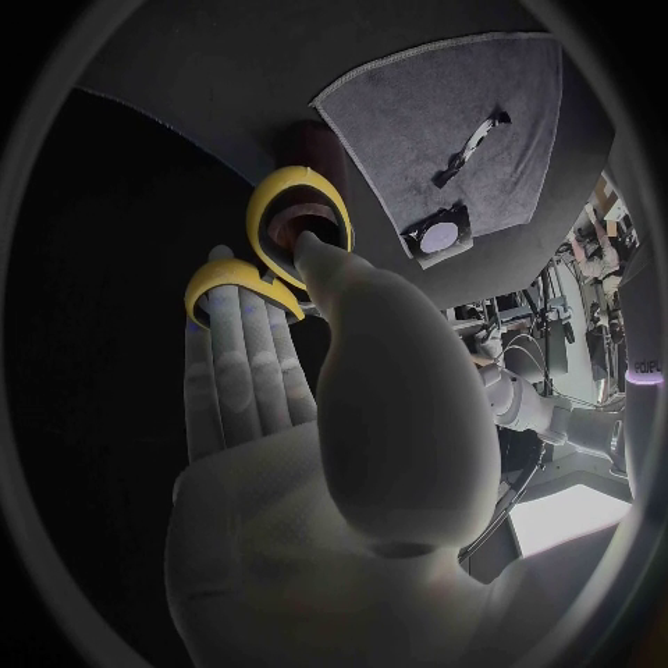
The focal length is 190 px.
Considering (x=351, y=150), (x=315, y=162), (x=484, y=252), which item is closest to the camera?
(x=315, y=162)

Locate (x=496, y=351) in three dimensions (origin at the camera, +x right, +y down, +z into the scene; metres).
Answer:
(1.328, 0.116, 1.142)

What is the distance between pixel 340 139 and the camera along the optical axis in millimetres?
169

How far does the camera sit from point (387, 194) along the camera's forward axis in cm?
24.4

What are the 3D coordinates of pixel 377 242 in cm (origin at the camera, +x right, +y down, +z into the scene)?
(9.7, -14.5, 35.1)

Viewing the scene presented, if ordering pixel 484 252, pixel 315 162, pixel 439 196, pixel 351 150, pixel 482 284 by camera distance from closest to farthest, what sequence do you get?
pixel 315 162 < pixel 351 150 < pixel 439 196 < pixel 484 252 < pixel 482 284

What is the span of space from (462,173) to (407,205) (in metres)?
0.098

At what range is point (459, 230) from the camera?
28.8 cm

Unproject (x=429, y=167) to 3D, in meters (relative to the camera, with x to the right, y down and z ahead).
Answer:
(0.135, -0.180, 0.195)

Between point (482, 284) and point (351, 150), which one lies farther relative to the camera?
point (482, 284)

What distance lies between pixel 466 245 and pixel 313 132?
0.370 meters

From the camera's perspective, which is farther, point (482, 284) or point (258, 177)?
point (482, 284)

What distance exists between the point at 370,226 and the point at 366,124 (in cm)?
16.0

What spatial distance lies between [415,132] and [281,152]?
6.05 inches

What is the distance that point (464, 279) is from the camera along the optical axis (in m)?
0.468

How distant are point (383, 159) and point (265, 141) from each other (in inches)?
5.71

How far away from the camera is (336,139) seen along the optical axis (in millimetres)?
161

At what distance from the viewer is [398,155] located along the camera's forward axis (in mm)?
186

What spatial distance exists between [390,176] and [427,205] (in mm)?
87

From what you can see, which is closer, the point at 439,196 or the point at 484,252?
the point at 439,196

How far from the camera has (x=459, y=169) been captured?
0.595 feet

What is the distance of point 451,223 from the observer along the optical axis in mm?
276

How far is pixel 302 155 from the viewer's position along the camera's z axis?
0.142 metres
